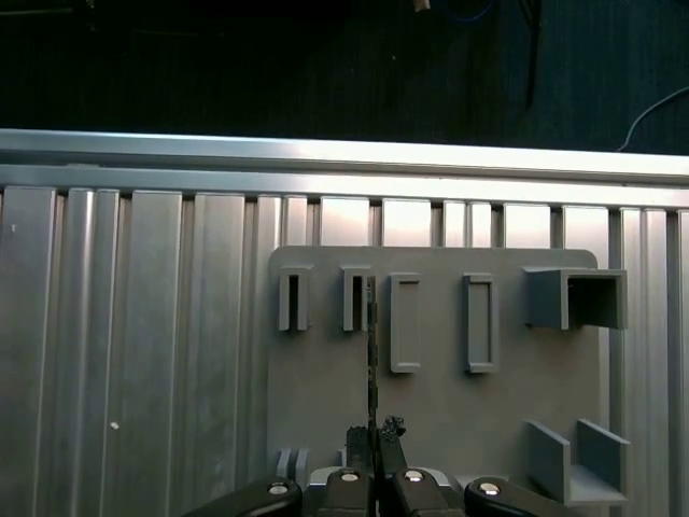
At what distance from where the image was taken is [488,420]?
0.853ft

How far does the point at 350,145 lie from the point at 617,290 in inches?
6.88

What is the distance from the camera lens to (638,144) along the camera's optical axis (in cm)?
110.9

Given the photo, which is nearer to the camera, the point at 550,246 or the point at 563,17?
the point at 550,246

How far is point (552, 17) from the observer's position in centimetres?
111.0

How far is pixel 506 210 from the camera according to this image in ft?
0.898

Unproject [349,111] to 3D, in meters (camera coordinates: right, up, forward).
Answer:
(0.015, 0.377, 1.052)

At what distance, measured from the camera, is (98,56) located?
103.2 centimetres

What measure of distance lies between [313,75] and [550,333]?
960 millimetres

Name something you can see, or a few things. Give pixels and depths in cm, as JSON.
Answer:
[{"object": "grey fixture plate", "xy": [431, 408], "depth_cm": 25.9}, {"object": "slotted block", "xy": [353, 299], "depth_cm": 24.9}]

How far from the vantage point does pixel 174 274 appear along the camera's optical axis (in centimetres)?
26.4

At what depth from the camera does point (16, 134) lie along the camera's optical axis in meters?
0.261

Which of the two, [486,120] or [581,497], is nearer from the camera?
[581,497]

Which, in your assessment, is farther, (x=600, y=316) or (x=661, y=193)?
(x=661, y=193)

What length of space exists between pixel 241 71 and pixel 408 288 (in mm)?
972

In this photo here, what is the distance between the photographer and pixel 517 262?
26.6cm

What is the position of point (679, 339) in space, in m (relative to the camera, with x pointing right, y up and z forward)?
(0.220, -0.049, 0.276)

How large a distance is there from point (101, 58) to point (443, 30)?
0.851 meters
